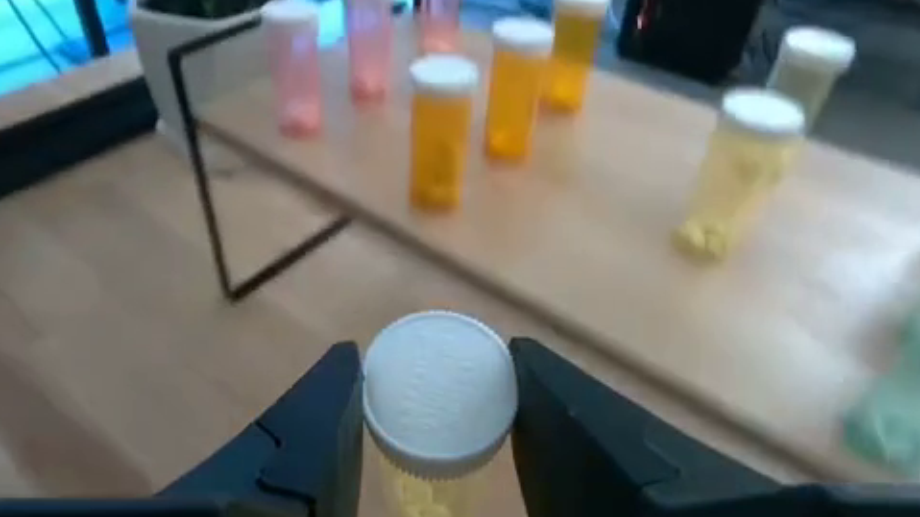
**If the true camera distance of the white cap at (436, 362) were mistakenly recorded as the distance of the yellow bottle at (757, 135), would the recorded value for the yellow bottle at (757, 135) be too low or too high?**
Too low.

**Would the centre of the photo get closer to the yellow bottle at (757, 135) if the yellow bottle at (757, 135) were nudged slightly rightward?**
No.

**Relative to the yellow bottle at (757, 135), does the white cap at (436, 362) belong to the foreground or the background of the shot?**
The foreground.

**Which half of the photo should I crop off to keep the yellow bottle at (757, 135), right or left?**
Left.

